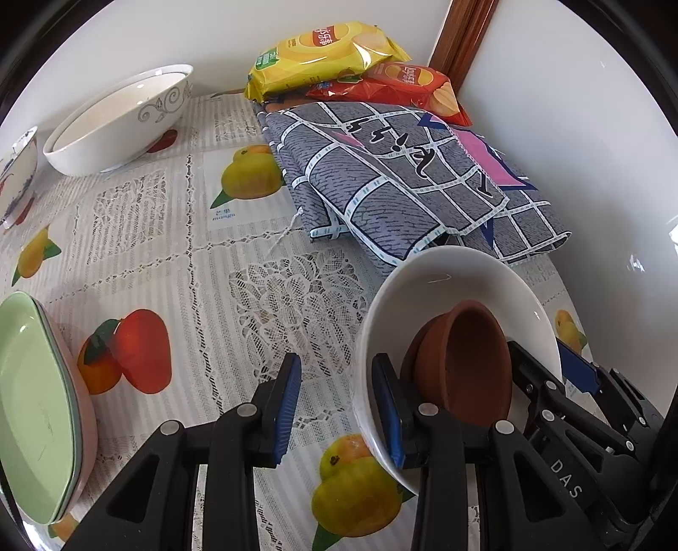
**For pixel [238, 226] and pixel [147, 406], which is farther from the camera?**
pixel [238, 226]

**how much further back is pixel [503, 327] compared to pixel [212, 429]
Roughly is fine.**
66 millimeters

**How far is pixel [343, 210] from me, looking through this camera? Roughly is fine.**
138 millimeters

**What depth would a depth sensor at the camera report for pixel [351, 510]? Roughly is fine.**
108 millimeters

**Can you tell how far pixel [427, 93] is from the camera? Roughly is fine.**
224 millimeters

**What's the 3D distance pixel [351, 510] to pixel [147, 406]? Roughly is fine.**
129 millimeters

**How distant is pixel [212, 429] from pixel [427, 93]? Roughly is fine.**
351 millimeters

